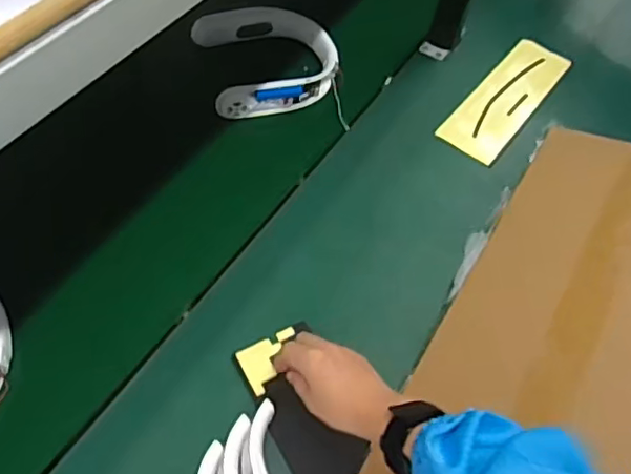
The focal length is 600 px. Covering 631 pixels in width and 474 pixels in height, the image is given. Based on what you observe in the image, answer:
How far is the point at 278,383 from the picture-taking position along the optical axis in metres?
0.63

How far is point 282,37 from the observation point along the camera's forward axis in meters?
0.93

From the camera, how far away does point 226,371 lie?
632 millimetres

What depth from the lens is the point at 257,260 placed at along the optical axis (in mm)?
713

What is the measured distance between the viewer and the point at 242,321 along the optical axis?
66.5 centimetres

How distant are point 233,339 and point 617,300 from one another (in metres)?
0.40

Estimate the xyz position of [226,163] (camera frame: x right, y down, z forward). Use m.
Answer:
(-0.120, -0.099, 0.790)

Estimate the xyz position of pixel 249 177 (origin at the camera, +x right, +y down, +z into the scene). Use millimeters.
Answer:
(-89, -80, 784)

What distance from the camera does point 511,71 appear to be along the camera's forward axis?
0.96 m

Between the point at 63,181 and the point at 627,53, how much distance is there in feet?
3.21

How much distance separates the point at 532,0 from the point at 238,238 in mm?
800

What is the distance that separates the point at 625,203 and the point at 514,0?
0.58 m

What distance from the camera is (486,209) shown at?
80.7 cm

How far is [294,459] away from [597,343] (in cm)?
32.4

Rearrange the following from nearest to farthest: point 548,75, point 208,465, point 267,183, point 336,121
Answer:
point 208,465
point 267,183
point 336,121
point 548,75

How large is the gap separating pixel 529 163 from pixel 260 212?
0.38 metres

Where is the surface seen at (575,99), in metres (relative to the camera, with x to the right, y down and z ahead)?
(0.427, -0.232, 1.036)

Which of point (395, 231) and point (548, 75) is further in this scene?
point (548, 75)

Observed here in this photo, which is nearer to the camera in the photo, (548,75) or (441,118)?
(441,118)

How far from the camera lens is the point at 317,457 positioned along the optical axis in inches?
23.53

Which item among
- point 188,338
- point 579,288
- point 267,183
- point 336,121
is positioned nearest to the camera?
point 188,338

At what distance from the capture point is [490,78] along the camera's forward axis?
95.0 centimetres

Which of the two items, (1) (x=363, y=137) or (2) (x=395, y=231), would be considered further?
(1) (x=363, y=137)
